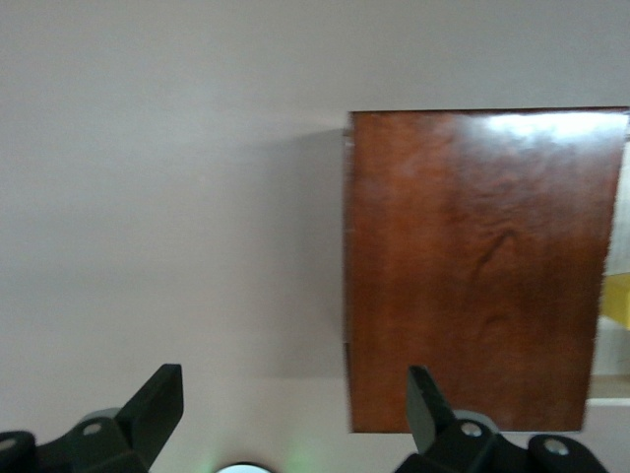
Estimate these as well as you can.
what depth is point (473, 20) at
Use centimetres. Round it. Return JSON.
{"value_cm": 52}
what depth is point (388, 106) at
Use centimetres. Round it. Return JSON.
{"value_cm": 55}
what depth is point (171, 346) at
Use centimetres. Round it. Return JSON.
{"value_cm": 64}
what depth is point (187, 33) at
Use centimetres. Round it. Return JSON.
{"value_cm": 54}
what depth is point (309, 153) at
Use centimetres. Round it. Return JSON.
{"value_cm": 57}
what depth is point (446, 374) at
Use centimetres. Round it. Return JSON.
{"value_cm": 40}
